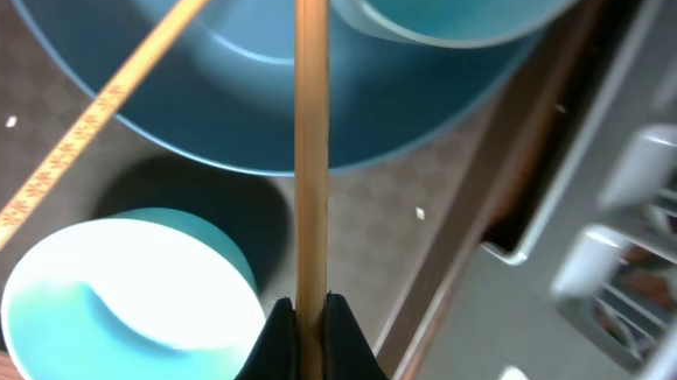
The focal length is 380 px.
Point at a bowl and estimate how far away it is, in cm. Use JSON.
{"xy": [133, 316], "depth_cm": 21.9}
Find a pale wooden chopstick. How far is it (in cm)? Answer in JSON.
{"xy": [309, 18], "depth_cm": 7.0}
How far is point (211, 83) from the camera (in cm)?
17.2
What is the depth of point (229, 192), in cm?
19.9
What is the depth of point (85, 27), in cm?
14.4
